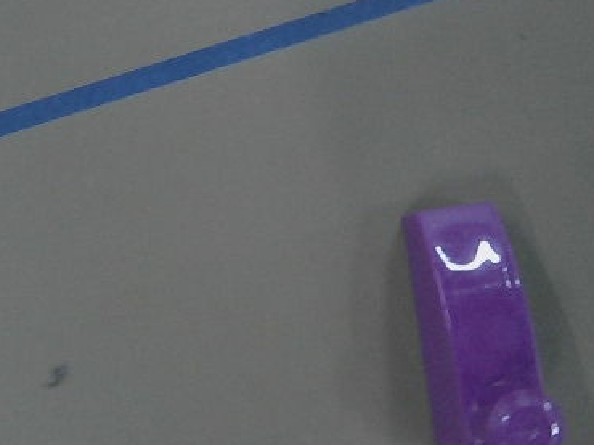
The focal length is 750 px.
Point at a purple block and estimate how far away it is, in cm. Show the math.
Position in the image: (493, 413)
Edges: (423, 348), (533, 331)
Size in pixels = sqrt((533 - 423)^2 + (348 - 331)^2) = 111 px
Real size: about 4.2 cm
Depth = focal length * real size / size in pixels = 750 * 4.2 / 111 = 28.4 cm
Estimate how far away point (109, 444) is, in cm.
29.8
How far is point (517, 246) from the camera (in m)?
0.312
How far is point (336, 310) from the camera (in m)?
0.306
